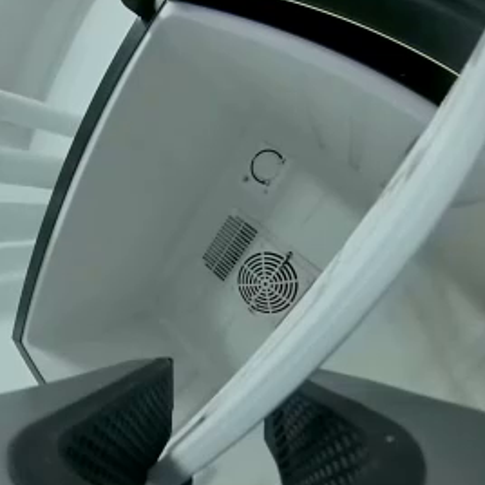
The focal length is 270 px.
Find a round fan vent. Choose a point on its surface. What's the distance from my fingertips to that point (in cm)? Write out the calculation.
Where the fingertips would meet: at (201, 359), depth ≈ 10.7 cm
Round fan vent: at (266, 277), depth ≈ 34.3 cm
Ahead = object depth − fingertip depth = 34.3 − 10.7 = 23.6 cm
Right of the fingertips ≈ 6.9 cm
Down from the fingertips ≈ 0.6 cm
Distance = √(ahead² + right² + down²) = √(23.6² + 6.9² + 0.6²) = 24.6 cm
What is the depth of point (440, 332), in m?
0.25
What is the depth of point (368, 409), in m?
0.06
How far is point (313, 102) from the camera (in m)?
0.17
